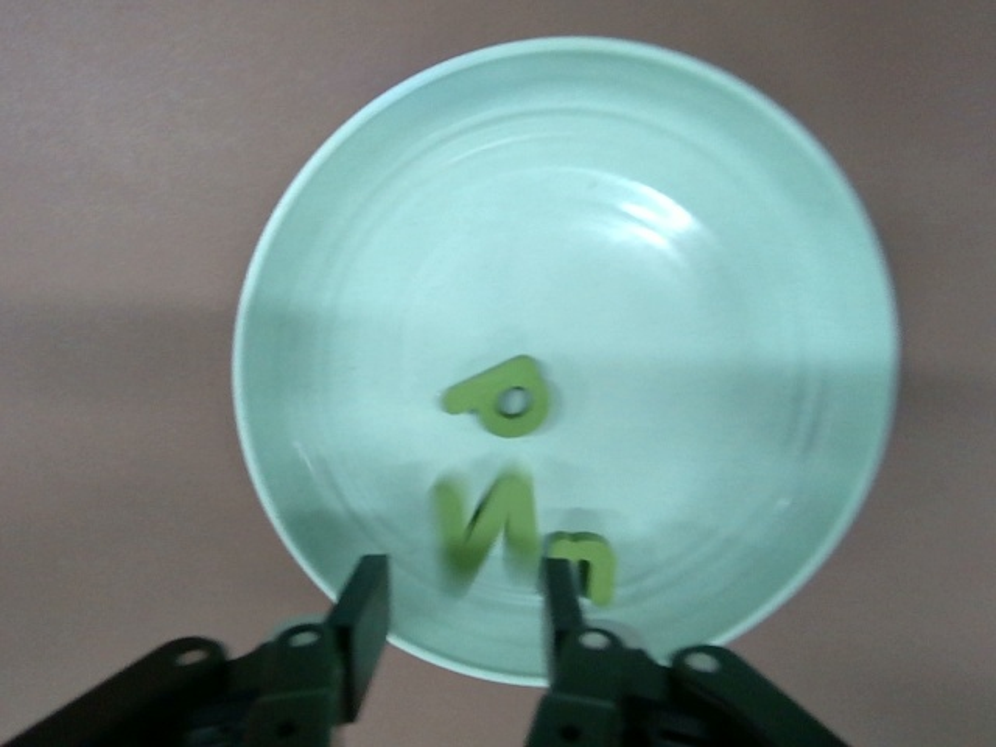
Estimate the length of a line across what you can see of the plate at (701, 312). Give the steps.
Physical size ≈ 19.8 cm
Edges: (238, 431), (888, 279)
Size in pixels = sqrt((888 - 238)^2 + (431 - 279)^2) = 668 px
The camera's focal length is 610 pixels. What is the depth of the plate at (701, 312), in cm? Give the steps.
Depth = focal length * physical size / size in pixels = 610 * 19.8 / 668 = 18.1 cm
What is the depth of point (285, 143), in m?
0.190
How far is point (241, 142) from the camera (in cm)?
19.0
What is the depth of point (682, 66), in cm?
16.3
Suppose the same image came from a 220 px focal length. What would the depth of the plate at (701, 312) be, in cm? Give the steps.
Depth = focal length * physical size / size in pixels = 220 * 19.8 / 668 = 6.5 cm
